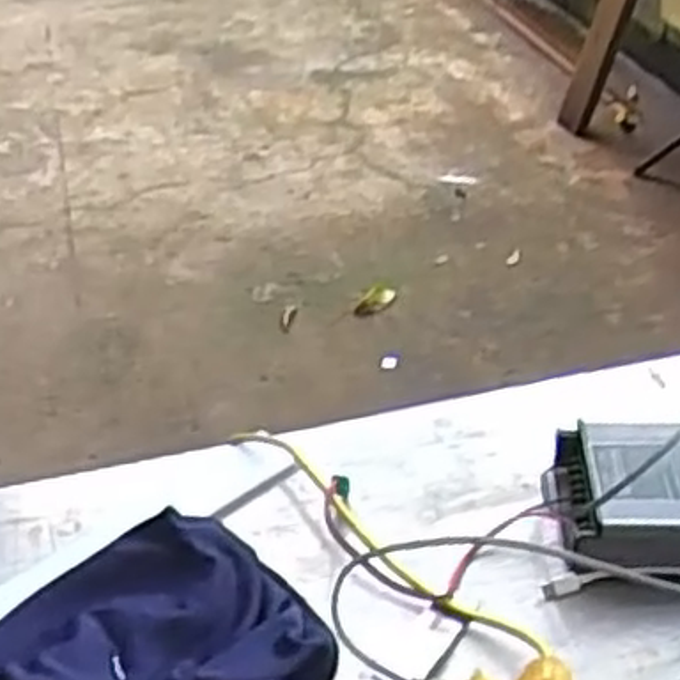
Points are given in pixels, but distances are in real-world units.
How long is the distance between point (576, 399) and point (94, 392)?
1.57m

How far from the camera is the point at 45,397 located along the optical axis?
7.691 feet

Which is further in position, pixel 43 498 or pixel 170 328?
pixel 170 328

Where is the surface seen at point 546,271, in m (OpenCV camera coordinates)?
(0.444, -0.147, 2.522)

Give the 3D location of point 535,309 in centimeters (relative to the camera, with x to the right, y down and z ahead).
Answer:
(40.4, -6.4, 241.8)

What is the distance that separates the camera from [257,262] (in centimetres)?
267.6

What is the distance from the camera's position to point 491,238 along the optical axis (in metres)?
2.61

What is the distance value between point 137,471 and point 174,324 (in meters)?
1.62

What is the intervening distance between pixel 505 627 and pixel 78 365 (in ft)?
5.78

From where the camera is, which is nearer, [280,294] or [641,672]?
[641,672]

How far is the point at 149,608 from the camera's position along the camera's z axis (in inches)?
29.42

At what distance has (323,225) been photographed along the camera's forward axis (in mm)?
2783

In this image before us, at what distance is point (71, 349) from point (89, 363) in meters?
0.05

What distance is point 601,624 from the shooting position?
767mm

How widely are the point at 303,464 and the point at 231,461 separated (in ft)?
0.19

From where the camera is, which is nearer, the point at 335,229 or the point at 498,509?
the point at 498,509

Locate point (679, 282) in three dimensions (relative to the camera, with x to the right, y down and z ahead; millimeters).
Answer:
(717, -121, 2480)

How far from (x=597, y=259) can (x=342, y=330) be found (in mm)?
594

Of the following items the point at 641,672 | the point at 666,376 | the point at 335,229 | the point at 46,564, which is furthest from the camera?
the point at 335,229

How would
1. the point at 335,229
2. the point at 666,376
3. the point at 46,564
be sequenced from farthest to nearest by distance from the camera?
1. the point at 335,229
2. the point at 666,376
3. the point at 46,564

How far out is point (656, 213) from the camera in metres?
2.70

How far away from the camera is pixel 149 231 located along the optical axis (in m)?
2.89

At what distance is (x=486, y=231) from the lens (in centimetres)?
266.1
